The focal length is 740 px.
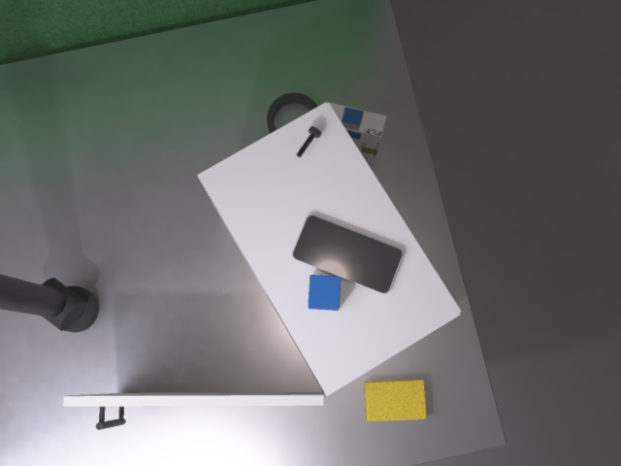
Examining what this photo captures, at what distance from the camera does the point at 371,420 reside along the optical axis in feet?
4.05

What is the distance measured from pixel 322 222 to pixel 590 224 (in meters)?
1.48

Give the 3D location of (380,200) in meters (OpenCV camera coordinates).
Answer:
(0.100, -0.046, 1.045)

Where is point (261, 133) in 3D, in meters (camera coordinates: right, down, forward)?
(-0.091, -0.184, 1.364)

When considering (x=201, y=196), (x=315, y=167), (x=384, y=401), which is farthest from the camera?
(x=201, y=196)

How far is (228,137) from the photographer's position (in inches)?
53.65

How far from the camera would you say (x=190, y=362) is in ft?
4.20

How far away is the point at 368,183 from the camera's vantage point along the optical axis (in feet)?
3.44

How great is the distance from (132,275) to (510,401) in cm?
129.2

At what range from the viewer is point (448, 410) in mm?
1263

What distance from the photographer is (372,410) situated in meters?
1.24

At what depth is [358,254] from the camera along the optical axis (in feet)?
3.35

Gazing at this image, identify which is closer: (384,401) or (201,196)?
(384,401)

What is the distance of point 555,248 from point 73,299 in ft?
5.04

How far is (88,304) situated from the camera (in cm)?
126.7

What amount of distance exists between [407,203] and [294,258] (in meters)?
0.38

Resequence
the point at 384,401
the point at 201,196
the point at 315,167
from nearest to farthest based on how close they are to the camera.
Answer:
the point at 315,167 < the point at 384,401 < the point at 201,196

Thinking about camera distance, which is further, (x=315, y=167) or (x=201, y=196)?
(x=201, y=196)

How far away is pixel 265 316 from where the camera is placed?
51.03 inches

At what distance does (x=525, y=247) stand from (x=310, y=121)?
53.11 inches

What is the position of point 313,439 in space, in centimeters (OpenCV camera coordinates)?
(0.6, 35.1, 125.4)

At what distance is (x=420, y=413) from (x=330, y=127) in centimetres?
50.9
